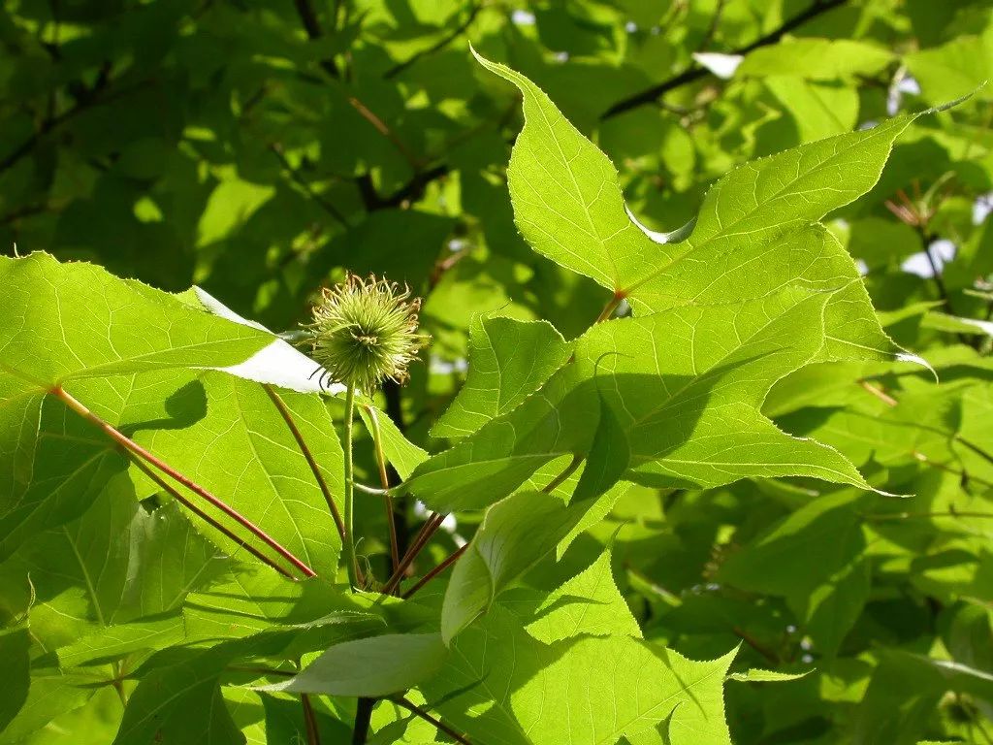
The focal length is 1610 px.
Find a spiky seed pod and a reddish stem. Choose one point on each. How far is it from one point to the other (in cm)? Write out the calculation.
Spiky seed pod: at (366, 332), depth ≈ 37.9 cm
Reddish stem: at (178, 477), depth ≈ 35.1 cm
Offset across the image ≈ 5.0 cm
Depth offset = 37.9 - 35.1 = 2.8 cm
Total distance = √(offset across the image² + depth offset²) = √(5.0² + 2.8²) = 5.7 cm
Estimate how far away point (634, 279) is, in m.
0.362
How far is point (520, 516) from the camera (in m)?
0.291
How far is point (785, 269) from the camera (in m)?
0.342
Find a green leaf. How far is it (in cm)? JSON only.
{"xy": [657, 406], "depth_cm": 31.4}
